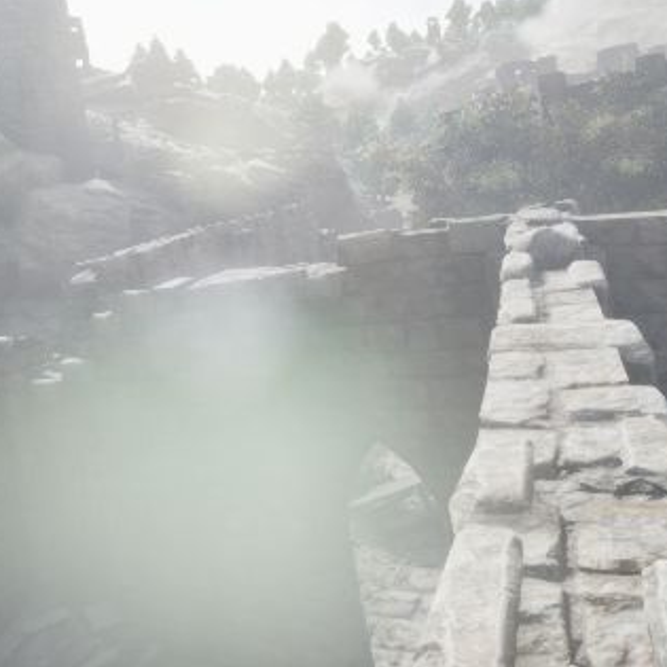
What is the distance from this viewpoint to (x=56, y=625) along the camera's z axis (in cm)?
1193

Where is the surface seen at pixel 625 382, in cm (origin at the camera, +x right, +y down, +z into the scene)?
(126, 18, 334)

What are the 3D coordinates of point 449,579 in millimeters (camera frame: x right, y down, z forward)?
(288, 637, 2019)

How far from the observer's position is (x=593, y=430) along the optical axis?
2900mm

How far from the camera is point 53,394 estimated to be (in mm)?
11732

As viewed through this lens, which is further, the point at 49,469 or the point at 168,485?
the point at 49,469

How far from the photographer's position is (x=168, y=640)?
12321 millimetres

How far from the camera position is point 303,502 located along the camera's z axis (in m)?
10.9

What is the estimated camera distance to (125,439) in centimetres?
1164

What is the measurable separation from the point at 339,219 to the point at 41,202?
20885 mm

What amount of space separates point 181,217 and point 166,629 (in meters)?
23.1

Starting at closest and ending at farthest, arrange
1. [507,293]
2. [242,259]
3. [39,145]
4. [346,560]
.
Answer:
[507,293] → [346,560] → [242,259] → [39,145]

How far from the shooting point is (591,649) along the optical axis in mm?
1793

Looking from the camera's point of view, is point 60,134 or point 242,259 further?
point 60,134

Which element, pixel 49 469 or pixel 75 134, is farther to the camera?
pixel 75 134

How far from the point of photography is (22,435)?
39.5ft

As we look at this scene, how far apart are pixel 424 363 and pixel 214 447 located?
3707mm

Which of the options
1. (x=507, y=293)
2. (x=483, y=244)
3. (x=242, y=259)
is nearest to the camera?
(x=507, y=293)

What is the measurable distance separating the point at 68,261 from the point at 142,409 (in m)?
18.3

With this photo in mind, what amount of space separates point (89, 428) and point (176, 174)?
23.6 m

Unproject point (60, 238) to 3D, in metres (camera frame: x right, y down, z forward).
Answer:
(-11.71, -4.05, 27.25)

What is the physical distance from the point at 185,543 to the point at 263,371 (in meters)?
3.45

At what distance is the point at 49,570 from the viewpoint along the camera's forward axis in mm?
12525
